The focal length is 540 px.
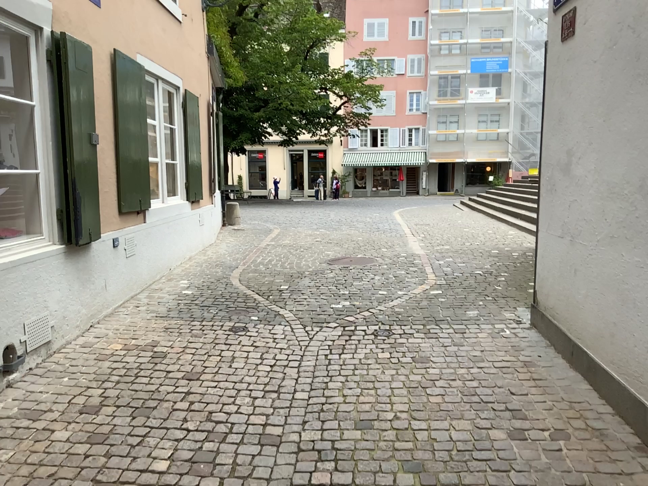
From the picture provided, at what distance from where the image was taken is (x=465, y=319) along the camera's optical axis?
476 cm

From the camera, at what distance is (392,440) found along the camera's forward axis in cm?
273

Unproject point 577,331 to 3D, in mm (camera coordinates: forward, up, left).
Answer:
(3482, -571, -1669)

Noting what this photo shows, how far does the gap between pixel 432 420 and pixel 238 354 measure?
1624 mm

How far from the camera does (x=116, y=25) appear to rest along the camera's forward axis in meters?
4.96

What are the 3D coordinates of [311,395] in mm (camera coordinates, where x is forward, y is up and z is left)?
(3318, -933, 45)

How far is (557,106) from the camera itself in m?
3.82

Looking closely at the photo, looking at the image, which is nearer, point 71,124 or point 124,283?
point 71,124

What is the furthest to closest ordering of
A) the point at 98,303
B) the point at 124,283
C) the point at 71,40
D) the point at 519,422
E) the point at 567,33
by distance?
1. the point at 124,283
2. the point at 98,303
3. the point at 71,40
4. the point at 567,33
5. the point at 519,422

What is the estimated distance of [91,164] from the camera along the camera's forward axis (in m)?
4.13

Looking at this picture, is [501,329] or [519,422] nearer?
[519,422]

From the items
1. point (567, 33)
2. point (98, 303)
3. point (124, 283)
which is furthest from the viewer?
point (124, 283)

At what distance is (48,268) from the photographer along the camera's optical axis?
3.72 meters

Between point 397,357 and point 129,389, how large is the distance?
184cm

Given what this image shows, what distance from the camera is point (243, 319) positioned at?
483cm

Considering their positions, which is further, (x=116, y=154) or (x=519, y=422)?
(x=116, y=154)

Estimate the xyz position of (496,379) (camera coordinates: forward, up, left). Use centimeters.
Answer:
(343, -87, -113)

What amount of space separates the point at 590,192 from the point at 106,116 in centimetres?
381

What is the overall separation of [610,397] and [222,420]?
2.13 m

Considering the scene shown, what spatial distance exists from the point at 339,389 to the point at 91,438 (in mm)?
1440

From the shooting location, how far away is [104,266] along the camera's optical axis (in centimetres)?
450

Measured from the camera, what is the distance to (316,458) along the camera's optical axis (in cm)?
260

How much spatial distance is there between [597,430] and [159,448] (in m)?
2.22
